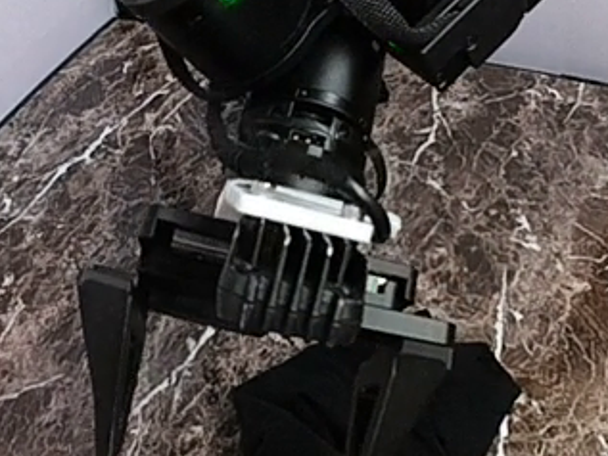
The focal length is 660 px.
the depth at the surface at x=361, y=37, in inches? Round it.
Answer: 10 in
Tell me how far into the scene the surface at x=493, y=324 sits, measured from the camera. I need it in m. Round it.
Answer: 0.48 m
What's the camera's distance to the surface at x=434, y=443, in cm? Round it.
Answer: 41 cm
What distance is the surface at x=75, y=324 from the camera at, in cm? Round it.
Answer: 52 cm
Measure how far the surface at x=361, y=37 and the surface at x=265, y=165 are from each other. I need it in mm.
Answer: 68 mm
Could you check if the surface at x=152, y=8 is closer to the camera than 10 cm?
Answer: no
